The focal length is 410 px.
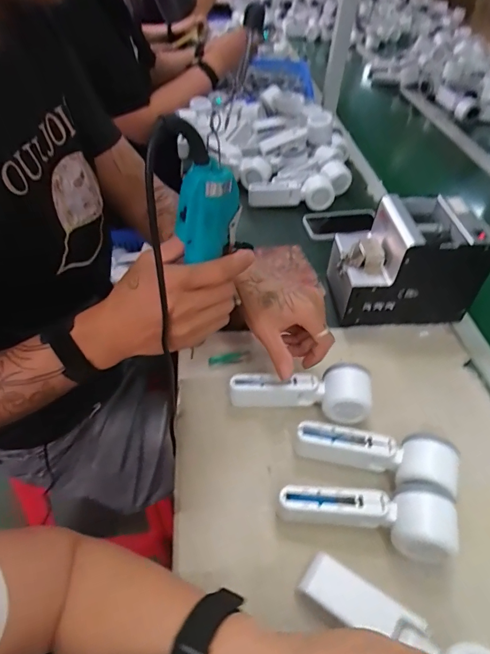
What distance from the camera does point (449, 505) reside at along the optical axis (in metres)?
0.37

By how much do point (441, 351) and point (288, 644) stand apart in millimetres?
435

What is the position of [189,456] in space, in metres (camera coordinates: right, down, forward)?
(-0.060, 0.141, 0.443)

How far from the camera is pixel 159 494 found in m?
0.60

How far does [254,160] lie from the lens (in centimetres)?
81.5

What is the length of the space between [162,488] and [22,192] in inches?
16.88

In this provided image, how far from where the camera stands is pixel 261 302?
1.514 ft

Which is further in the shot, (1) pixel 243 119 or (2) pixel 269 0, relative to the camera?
(2) pixel 269 0

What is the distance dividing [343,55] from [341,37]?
53mm

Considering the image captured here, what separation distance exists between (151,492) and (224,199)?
0.45 meters

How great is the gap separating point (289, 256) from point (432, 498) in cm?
38.5

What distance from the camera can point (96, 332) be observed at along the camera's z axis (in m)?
0.38

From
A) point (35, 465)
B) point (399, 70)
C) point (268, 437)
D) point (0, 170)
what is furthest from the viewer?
point (399, 70)

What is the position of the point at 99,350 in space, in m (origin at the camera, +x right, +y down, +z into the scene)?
(-0.137, 0.022, 0.386)

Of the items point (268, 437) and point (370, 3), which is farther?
point (370, 3)

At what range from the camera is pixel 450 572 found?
1.253 feet

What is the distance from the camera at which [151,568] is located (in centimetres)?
31.7

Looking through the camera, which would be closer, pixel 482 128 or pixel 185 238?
pixel 185 238

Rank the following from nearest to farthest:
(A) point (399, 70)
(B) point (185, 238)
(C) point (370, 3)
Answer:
(B) point (185, 238) → (A) point (399, 70) → (C) point (370, 3)

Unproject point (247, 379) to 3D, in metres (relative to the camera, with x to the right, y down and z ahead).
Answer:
(0.002, 0.062, 0.473)

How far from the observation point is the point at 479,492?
465 millimetres

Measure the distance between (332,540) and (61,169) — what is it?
1.590 feet

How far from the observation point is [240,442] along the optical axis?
46.0 cm
